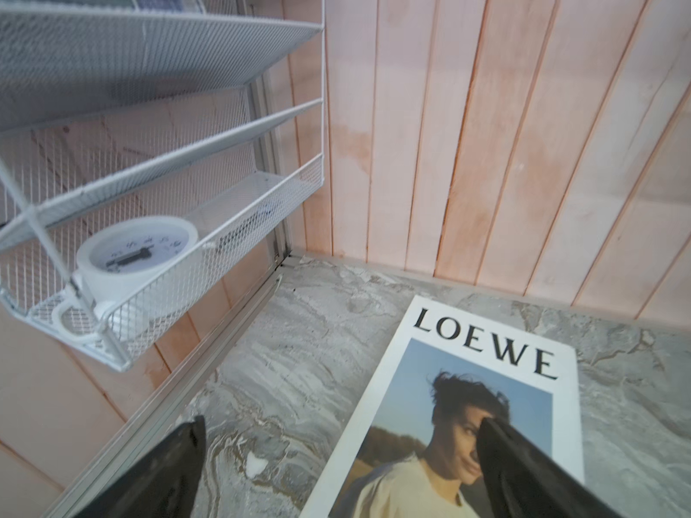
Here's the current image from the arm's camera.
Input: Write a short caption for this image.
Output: Gripper reaching over a magazine beside a white rack
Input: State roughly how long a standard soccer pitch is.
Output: A standard soccer pitch is roughly 105 metres long.
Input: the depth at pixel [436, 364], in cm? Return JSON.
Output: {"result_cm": 28.9}
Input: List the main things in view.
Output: Magazine, wire mesh rack, white mug-like item, marbled surface, wood-plank wall, dark gripper fingers
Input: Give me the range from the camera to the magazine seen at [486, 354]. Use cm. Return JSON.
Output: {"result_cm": 29.5}
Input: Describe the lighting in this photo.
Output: Soft, fairly bright and even
